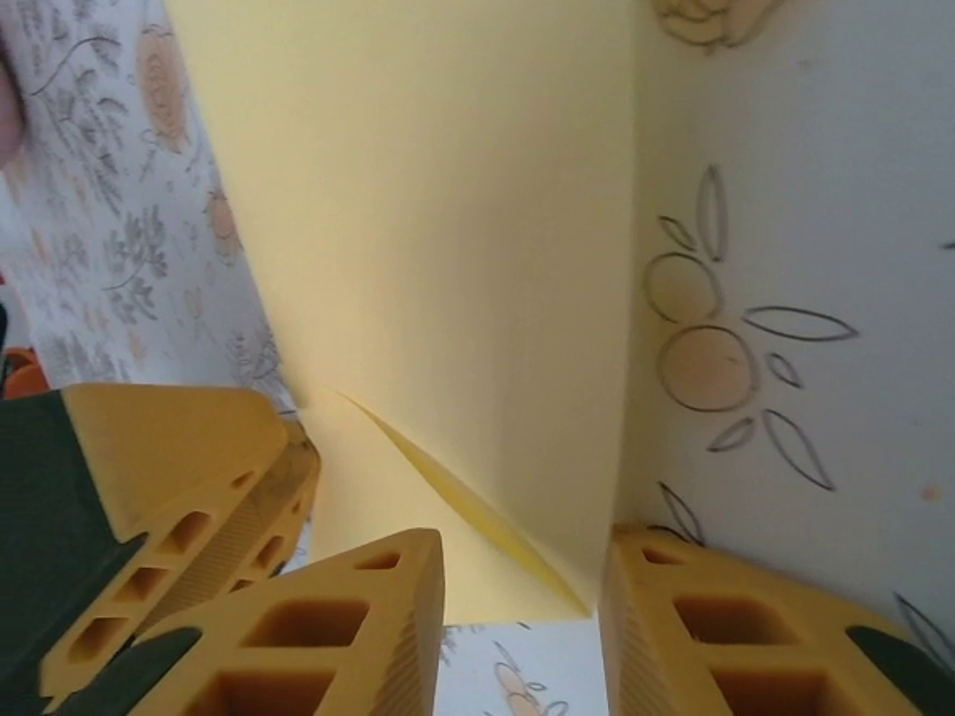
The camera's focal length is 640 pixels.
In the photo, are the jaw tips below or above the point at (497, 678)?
above
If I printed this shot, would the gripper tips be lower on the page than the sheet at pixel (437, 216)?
yes
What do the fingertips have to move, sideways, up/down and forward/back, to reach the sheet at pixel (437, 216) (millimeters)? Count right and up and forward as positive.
(-13, 44, 27)
